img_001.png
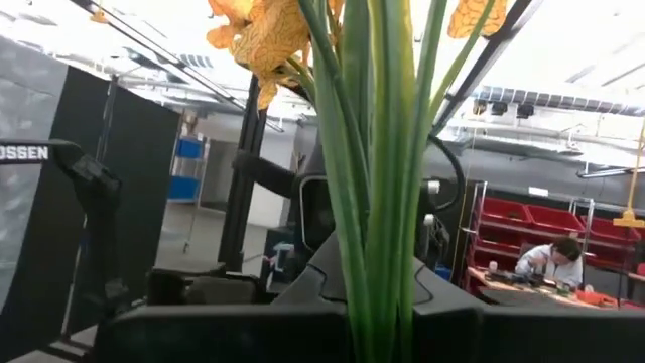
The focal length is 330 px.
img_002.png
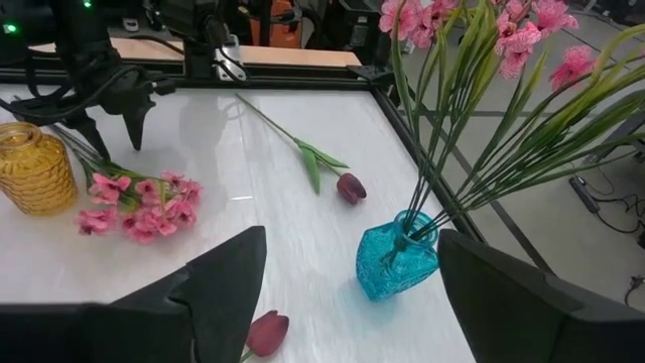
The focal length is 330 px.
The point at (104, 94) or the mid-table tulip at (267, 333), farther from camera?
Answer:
the point at (104, 94)
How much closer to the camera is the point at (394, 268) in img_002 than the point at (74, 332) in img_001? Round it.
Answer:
185cm
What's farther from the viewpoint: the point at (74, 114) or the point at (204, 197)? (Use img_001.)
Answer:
the point at (204, 197)
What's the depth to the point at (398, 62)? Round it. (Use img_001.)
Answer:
7cm
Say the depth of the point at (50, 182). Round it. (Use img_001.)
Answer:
190cm
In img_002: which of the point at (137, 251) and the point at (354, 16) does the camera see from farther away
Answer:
the point at (354, 16)
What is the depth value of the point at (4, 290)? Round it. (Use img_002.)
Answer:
33cm
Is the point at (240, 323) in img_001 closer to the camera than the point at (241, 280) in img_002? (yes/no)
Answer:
yes
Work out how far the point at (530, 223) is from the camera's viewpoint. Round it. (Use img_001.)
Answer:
385cm
